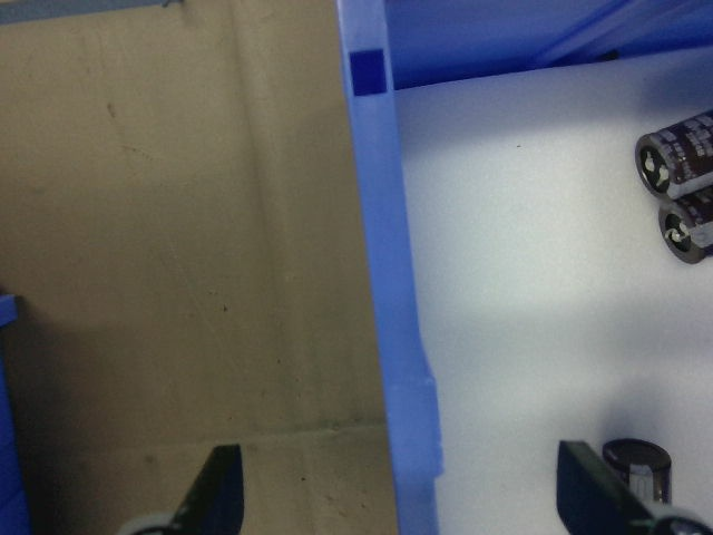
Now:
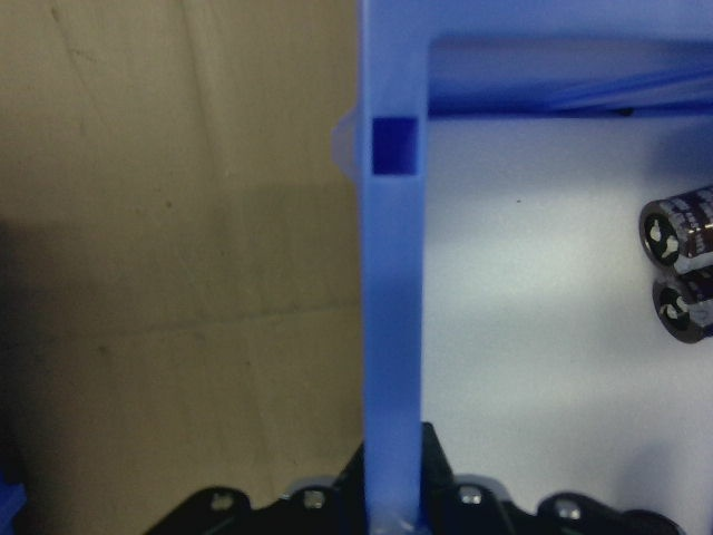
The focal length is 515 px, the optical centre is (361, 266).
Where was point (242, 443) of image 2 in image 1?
out of view
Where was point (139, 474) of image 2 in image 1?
out of view
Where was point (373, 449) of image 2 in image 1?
moved
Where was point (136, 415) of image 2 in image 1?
out of view
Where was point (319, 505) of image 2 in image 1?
on the gripper
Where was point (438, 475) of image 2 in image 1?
on the gripper
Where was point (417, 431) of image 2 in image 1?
moved
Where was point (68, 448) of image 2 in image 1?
out of view
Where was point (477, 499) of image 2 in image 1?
on the gripper
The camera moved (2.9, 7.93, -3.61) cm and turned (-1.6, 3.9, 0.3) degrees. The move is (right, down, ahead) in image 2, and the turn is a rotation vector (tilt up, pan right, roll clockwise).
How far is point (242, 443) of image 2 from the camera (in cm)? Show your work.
Same point in image 1: out of view, so can't triangulate
Depth by eye ≈ 34.8 cm
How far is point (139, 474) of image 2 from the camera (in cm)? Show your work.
Same point in image 1: out of view, so can't triangulate
Depth by eye ≈ 34.8 cm
